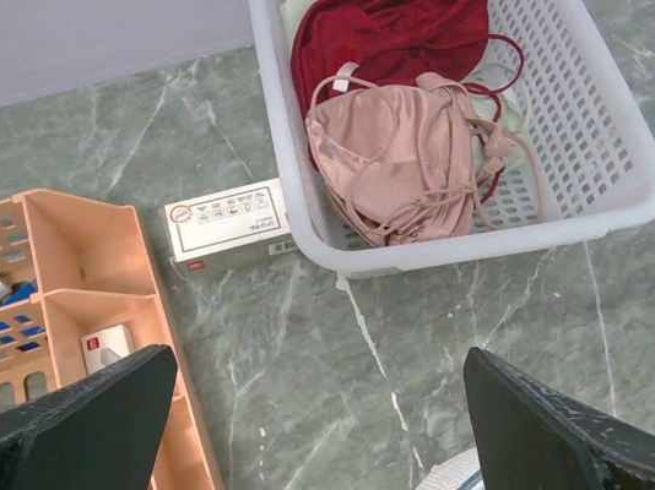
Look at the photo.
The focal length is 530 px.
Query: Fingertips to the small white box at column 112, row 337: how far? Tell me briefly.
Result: 10.6 in from the fingertips.
